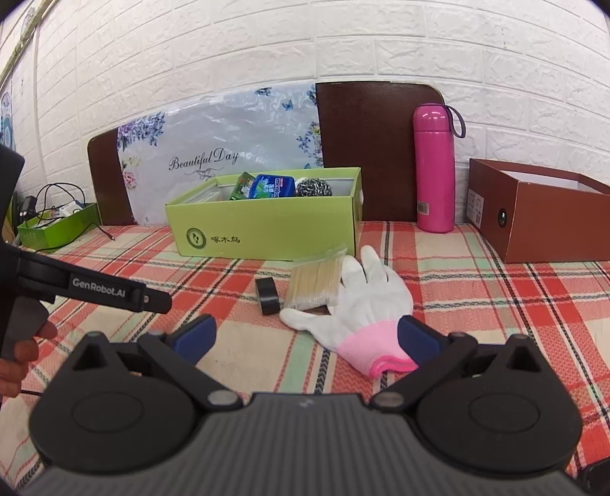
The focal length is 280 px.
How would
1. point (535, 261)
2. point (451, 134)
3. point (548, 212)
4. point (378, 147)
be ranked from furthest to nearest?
point (378, 147), point (451, 134), point (535, 261), point (548, 212)

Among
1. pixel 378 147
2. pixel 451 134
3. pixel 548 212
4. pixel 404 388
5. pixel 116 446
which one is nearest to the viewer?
pixel 116 446

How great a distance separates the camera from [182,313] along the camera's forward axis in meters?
0.295

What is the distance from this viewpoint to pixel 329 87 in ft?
1.360

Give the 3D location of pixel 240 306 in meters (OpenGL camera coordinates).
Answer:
(-0.073, -0.064, -0.306)

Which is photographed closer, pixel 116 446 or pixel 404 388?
pixel 116 446

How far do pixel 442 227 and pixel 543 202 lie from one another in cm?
17.2

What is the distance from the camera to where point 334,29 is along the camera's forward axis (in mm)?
381

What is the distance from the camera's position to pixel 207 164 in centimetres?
52.0

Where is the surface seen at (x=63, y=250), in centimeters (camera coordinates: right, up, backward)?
(-59.7, -0.5, -50.8)

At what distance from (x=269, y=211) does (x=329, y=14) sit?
1.219 feet

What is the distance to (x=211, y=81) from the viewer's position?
466mm

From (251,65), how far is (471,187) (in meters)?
0.451

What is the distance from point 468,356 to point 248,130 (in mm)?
495

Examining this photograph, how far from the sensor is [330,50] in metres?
0.401

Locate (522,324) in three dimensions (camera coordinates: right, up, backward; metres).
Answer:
(0.219, -0.076, -0.218)

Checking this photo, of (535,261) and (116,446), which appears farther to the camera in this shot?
(535,261)

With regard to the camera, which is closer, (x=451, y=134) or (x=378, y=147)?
(x=451, y=134)

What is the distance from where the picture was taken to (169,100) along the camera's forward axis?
0.498 meters

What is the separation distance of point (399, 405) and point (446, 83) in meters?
0.504

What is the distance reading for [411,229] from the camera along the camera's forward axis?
1.395 ft

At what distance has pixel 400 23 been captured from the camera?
1.149 feet

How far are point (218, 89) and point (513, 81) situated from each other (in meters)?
0.559
